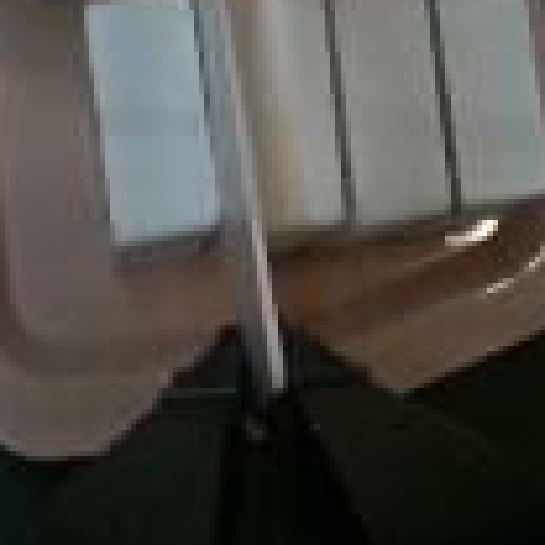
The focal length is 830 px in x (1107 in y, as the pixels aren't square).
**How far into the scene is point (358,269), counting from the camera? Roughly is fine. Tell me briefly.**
About 20 cm.

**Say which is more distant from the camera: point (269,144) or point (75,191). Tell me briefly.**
I think point (75,191).

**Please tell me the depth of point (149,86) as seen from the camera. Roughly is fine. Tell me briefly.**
The depth is 16 cm.

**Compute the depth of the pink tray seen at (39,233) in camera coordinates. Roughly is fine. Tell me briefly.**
Around 19 cm.

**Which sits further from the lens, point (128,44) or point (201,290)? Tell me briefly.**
I'd go with point (201,290).

